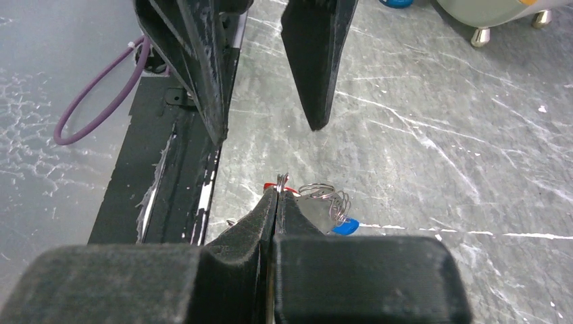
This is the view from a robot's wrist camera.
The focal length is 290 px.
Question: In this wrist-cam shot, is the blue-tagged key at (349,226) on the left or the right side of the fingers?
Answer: right

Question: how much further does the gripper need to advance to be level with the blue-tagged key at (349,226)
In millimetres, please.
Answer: 69

